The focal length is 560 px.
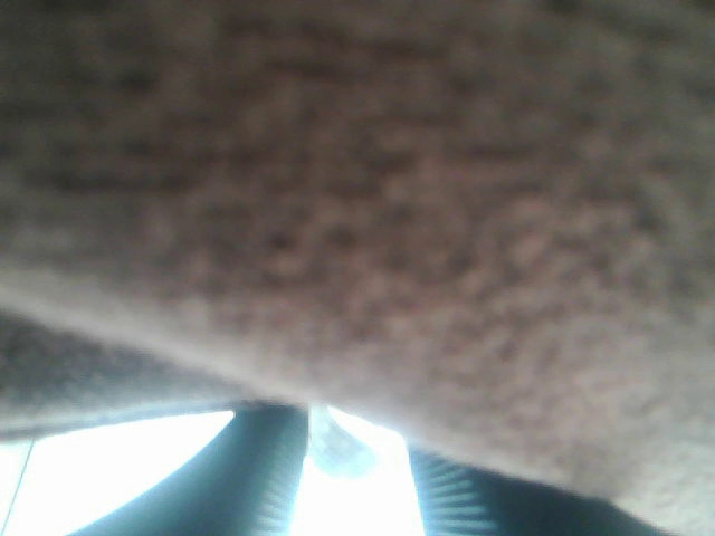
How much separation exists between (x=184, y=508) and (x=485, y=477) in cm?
3.9

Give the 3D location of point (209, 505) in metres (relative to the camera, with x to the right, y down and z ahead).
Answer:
(-0.017, 0.030, 0.066)

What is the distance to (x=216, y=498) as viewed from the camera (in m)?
0.067

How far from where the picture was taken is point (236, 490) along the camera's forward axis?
0.225 feet

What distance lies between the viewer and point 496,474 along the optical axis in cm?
7.5

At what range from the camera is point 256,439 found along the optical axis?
0.283 feet

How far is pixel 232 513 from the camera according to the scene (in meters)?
0.063

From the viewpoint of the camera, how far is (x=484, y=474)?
77mm

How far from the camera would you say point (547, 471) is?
0.068 metres

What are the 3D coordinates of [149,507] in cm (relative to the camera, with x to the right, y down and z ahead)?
(-2.4, 3.0, 6.4)

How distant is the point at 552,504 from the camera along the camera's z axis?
0.068 m

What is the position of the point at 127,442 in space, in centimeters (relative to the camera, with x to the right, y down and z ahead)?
(-12.3, 10.4, 30.2)

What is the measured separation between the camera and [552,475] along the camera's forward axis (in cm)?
6.9
